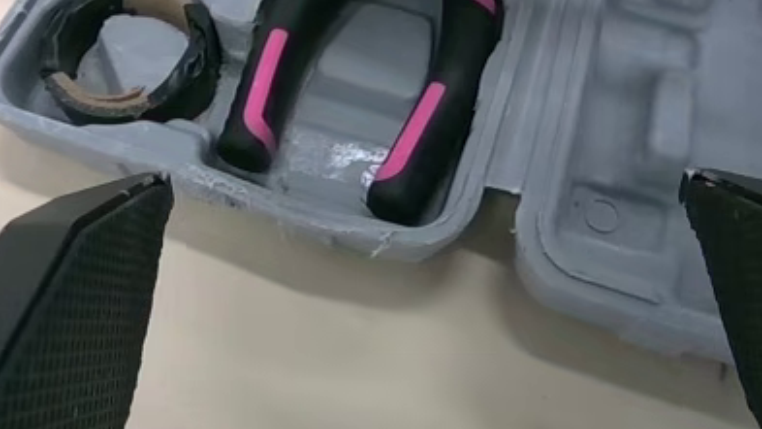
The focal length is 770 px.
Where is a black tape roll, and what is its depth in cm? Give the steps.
Location: (185, 94)
Endpoints: (41, 50), (220, 50)
Span in pixels = 220 - 41 = 179 px
Actual span ≈ 4.3 cm
Distance = focal length × actual span / span in pixels = 770 × 4.3 / 179 = 18.5 cm
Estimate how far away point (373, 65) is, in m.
0.196
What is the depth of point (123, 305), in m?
0.084
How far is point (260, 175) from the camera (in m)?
0.181
